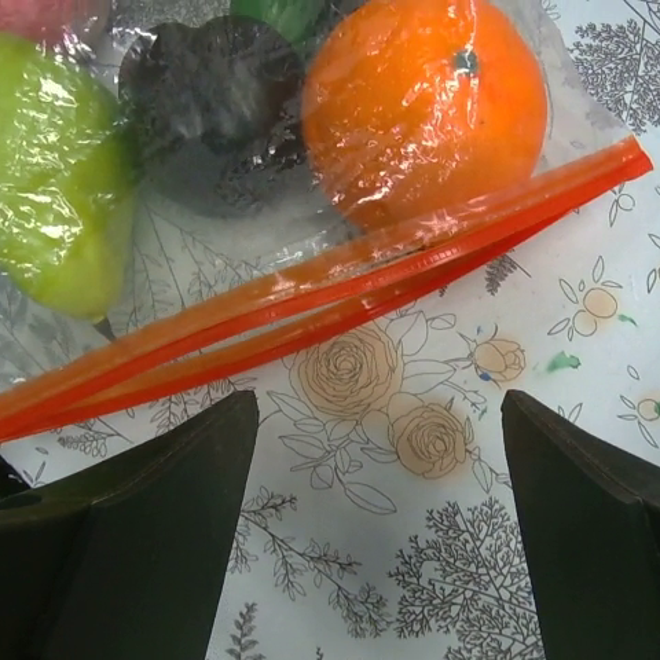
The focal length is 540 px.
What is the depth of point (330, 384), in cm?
20.2
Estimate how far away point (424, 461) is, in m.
0.197
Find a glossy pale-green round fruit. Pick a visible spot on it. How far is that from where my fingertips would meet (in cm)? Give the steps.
Where the fingertips would meet: pixel (377, 405), depth ≈ 14.9 cm
Glossy pale-green round fruit: pixel (39, 164), depth ≈ 15.6 cm
Ahead = object depth - fingertip depth = 15.6 - 14.9 = 0.7 cm
Right of the fingertips ≈ -9.9 cm
Down from the fingertips ≈ -6.9 cm
Total distance = sqrt(ahead^2 + right^2 + down^2) = sqrt(0.7^2 + (-9.9)^2 + (-6.9)^2) = 12.1 cm
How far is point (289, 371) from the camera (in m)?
0.203
